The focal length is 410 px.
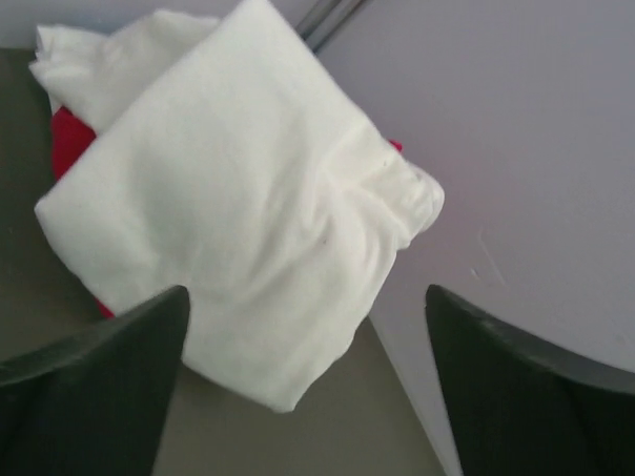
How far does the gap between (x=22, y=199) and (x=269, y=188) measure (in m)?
0.18

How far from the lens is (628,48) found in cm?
30.8

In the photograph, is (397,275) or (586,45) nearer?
(586,45)

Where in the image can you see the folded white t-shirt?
(233, 191)

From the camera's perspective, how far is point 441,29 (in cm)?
39.5

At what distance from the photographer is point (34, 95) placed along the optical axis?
31.6cm

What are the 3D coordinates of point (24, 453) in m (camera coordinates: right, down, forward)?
(-0.046, 0.034, 0.064)

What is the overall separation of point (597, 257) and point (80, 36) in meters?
0.46

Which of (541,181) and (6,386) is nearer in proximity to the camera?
(6,386)

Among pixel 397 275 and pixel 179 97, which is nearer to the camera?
pixel 179 97

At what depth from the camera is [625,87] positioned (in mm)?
315

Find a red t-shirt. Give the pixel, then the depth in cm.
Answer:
(70,139), 26.5 cm

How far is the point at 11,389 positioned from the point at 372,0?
476 millimetres

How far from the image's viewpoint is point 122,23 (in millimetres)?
347

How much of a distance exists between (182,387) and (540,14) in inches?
16.42

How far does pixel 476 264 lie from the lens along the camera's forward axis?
1.406 feet

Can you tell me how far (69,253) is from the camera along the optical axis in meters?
0.22

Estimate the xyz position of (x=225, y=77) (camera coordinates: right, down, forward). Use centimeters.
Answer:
(-5.2, -9.1, 23.2)

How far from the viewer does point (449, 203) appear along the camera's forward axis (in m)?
0.43
